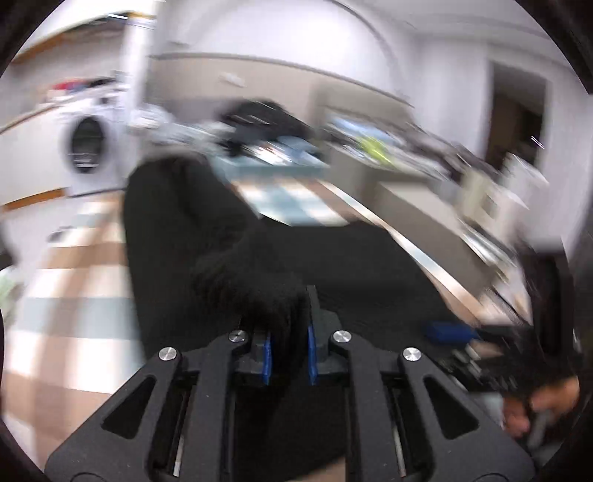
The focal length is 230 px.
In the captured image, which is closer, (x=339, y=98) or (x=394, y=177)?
(x=394, y=177)

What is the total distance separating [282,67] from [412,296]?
2.906m

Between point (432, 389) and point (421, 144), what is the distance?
118.26 inches

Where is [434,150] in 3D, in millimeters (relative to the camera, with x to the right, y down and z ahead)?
(1778, -1019, 2256)

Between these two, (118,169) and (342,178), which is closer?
(342,178)

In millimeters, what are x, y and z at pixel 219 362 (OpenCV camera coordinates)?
(-22, 41, 61)

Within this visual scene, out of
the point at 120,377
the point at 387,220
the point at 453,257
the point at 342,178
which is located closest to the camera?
the point at 120,377

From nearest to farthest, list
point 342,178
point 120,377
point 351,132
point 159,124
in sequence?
point 120,377
point 342,178
point 159,124
point 351,132

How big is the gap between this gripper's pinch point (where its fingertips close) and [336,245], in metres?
0.233

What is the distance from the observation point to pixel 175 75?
1.790 metres

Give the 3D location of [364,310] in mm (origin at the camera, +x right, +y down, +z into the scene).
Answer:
(88, 91, 250)

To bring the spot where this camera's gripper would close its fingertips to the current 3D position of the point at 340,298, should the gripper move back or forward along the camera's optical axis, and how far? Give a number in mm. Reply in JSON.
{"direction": "forward", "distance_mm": 132}

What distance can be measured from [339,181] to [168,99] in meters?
2.107

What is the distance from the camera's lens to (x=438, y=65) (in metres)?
2.554

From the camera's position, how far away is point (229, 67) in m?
1.999

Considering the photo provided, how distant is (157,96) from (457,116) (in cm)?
441.6

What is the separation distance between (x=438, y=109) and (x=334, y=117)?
207.1 centimetres

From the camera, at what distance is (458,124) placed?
280.4 centimetres

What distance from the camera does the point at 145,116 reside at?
1492 millimetres

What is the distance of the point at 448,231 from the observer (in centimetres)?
43.5

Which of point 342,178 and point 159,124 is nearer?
point 342,178

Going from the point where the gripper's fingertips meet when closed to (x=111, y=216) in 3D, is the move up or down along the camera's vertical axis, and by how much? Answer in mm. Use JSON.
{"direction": "up", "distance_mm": 75}

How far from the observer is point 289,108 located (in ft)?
8.429

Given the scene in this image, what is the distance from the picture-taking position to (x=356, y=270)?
302mm

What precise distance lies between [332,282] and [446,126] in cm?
427.6

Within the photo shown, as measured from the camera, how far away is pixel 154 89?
157.1 centimetres

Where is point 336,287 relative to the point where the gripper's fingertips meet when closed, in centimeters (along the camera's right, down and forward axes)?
(5.8, 3.3, 14.4)
